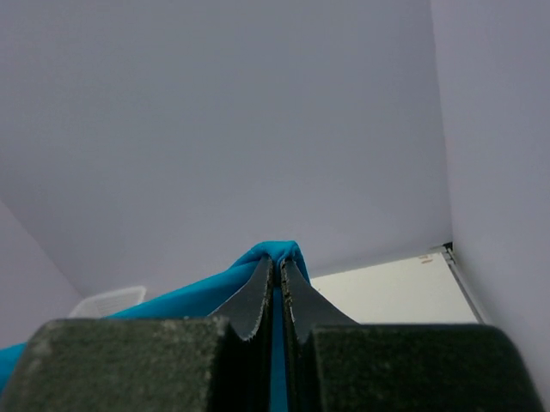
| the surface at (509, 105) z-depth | 19.4 inches |
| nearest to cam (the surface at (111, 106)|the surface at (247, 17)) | The surface at (247, 17) |
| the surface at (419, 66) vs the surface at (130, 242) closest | The surface at (419, 66) |
